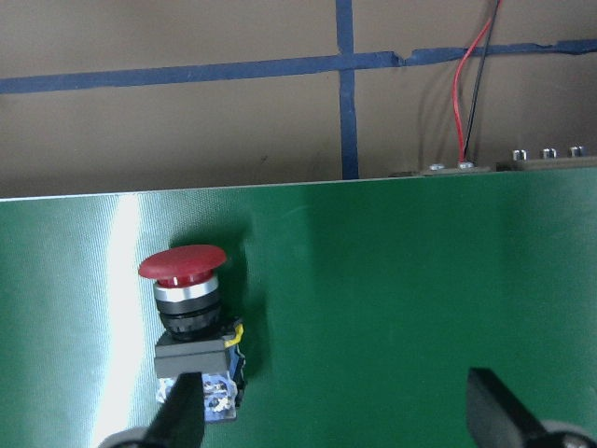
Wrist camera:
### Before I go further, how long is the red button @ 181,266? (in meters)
Approx. 0.039 m

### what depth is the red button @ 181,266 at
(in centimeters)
Approx. 19.7 cm

